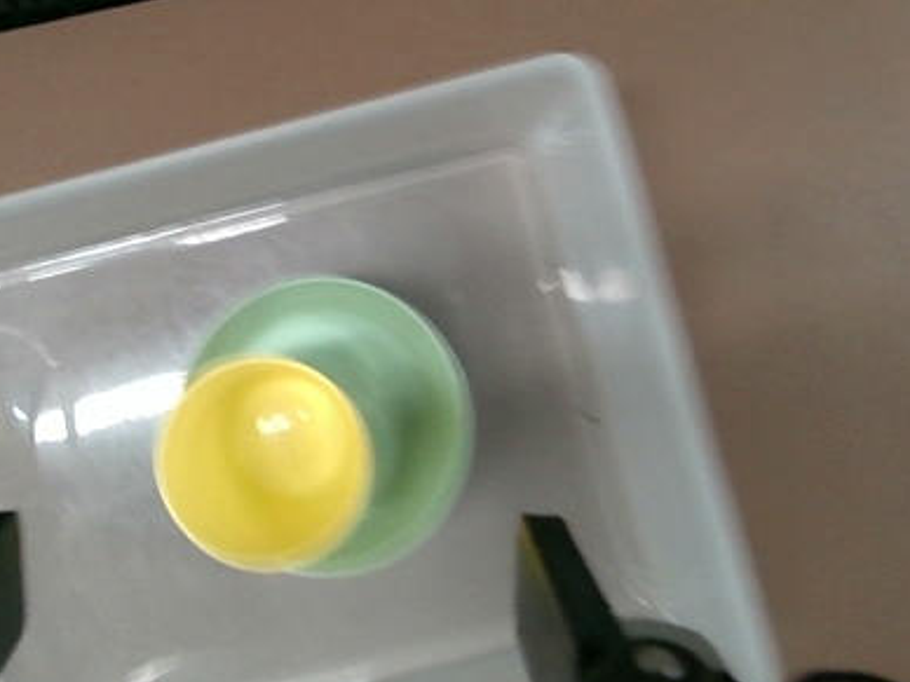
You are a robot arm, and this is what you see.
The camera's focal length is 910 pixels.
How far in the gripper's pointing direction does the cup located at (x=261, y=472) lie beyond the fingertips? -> 15.0 cm
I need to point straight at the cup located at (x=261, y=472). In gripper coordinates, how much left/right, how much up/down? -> left by 1.3 cm / down by 3.4 cm
